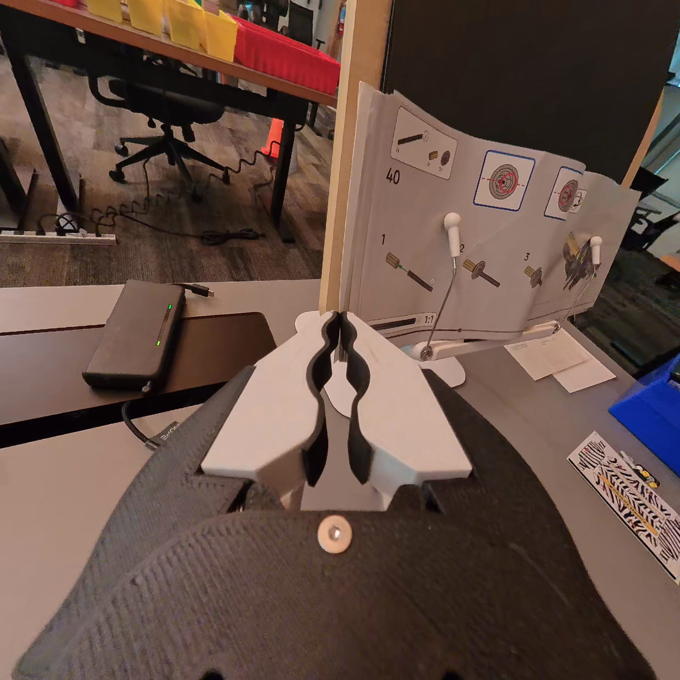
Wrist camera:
Measure pixel 119,210 to pixel 449,354, straight line.
A. 267 centimetres
B. 189 centimetres
C. 531 centimetres
D. 377 centimetres
B.
the depth at pixel 646,293?
A. 349 centimetres
B. 210 centimetres
A.
Find the depth of pixel 494,325.
A. 2 centimetres
B. 5 centimetres
C. 23 centimetres
D. 11 centimetres
C.
Which is nearest the camera out of pixel 11,188 and pixel 486,667?
A. pixel 486,667
B. pixel 11,188
A.
what is distance of pixel 119,210 to the camera
A. 253 centimetres
B. 149 centimetres
B.
Guess how far pixel 272,642 is from the lens.
A. 7 centimetres
B. 4 centimetres
B.
What depth would a depth sensor at the camera report for pixel 449,354?
A. 63 centimetres
B. 38 centimetres
C. 22 centimetres
D. 13 centimetres
C.
